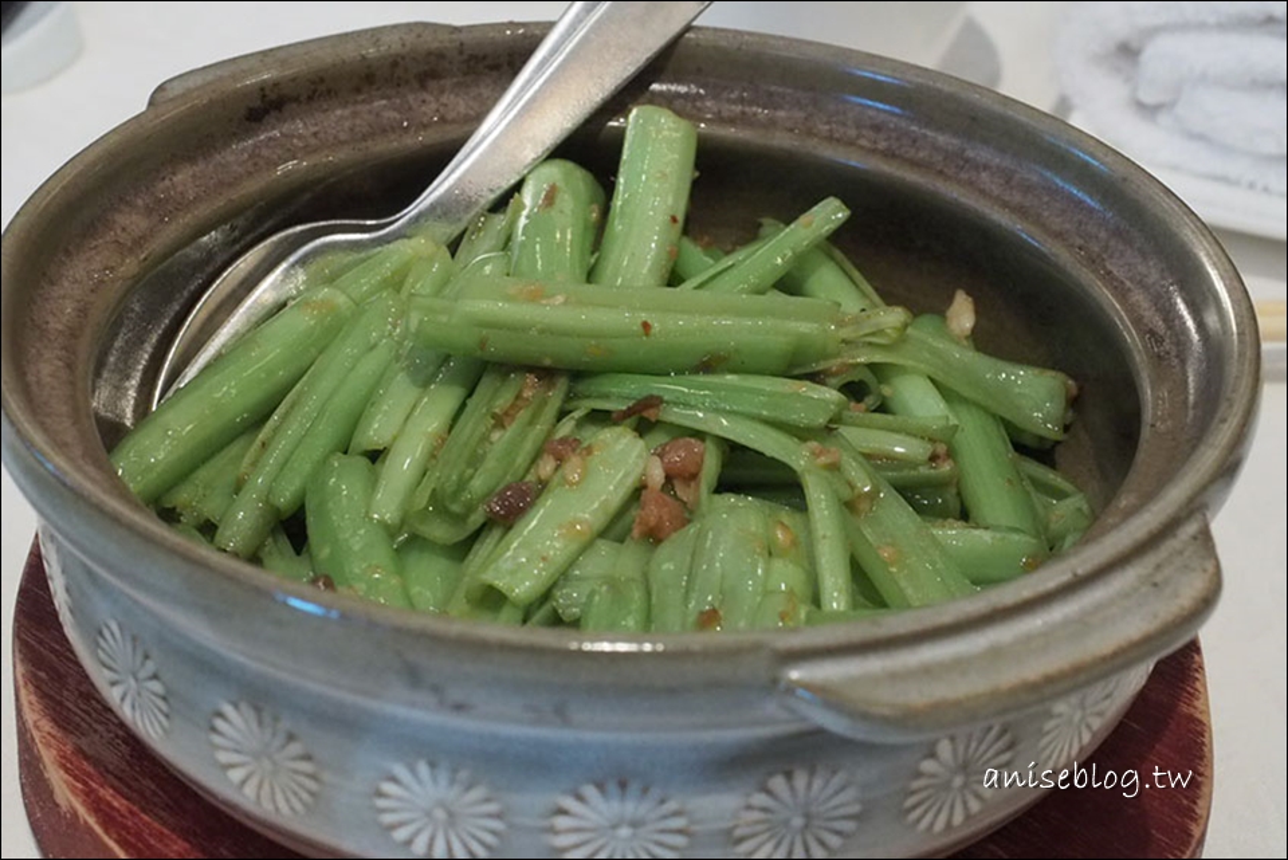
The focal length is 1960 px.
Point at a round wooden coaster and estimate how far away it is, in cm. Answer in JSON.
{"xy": [175, 821], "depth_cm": 31.5}
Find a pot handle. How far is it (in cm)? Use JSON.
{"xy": [1016, 648], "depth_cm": 26.7}
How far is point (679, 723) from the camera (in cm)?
26.2
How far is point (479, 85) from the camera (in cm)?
40.7
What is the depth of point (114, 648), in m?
0.300
